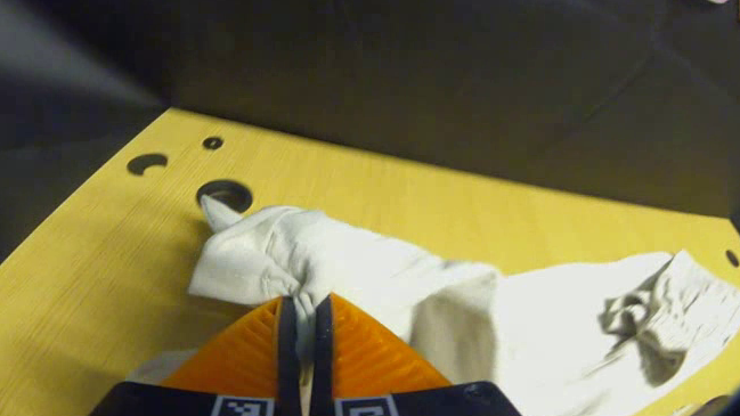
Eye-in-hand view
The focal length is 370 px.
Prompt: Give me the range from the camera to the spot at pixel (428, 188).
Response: 395 mm

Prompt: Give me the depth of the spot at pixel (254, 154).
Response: 370 mm

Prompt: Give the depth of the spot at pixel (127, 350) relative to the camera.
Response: 196 mm

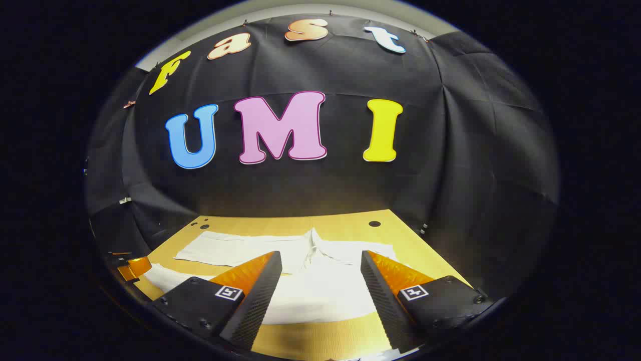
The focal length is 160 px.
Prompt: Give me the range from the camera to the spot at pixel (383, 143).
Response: 628 mm

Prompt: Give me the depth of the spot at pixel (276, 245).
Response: 511 mm

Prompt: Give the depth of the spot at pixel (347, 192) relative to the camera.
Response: 702 mm

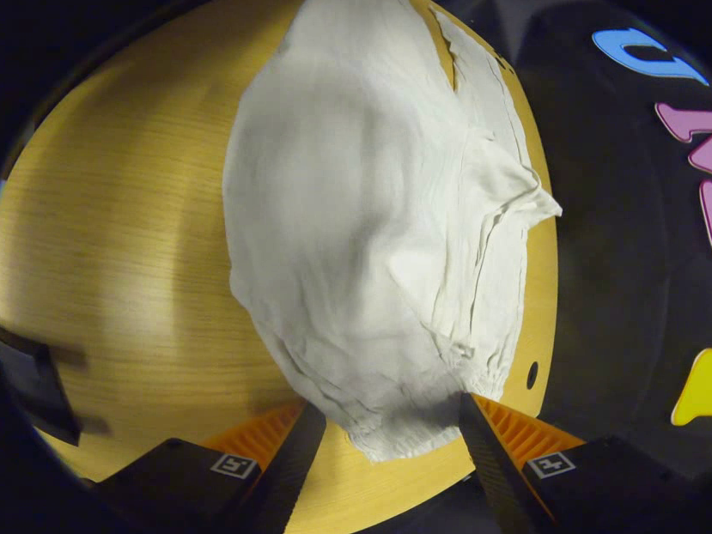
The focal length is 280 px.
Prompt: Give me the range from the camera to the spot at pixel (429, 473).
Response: 194 mm

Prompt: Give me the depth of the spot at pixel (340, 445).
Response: 149 mm

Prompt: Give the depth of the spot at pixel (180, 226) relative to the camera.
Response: 112 mm

